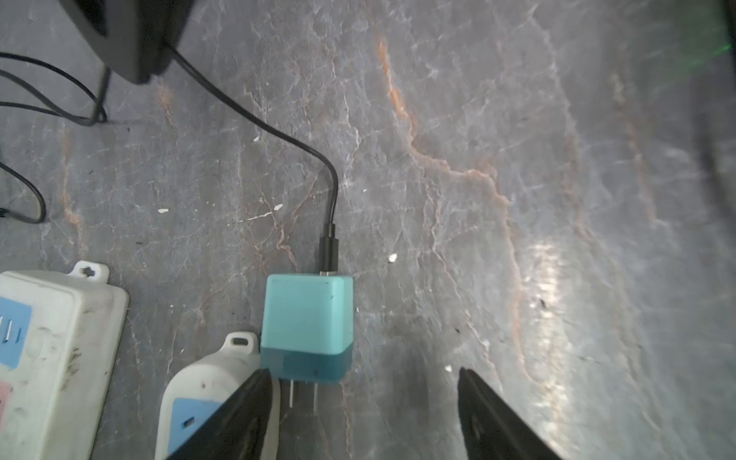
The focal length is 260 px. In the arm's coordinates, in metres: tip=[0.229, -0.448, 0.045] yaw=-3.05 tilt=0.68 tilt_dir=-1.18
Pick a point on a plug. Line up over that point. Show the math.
Plug: pixel (307, 326)
Where the gripper would land: (382, 352)
Gap right in the picture ≈ -0.030 m
Gap up in the picture ≈ 0.016 m
Picture right, in the arm's axes = (cos(yaw), sin(yaw)) = (cos(-3.05), sin(-3.05)) = (-0.996, -0.091)
Picture up, in the arm's axes = (-sin(yaw), cos(yaw)) = (0.091, -0.996)
Move = gap right × picture right + gap up × picture up = -0.030 × (-0.996, -0.091) + 0.016 × (0.091, -0.996) = (0.031, -0.013) m
Target = tip + move = (0.229, -0.448) + (0.031, -0.013) = (0.260, -0.461) m
Distance to move = √(0.031² + (-0.013)²) = 0.034 m
Lined up before moving (within 0.02 m)? 0.034 ≥ 0.02, so no
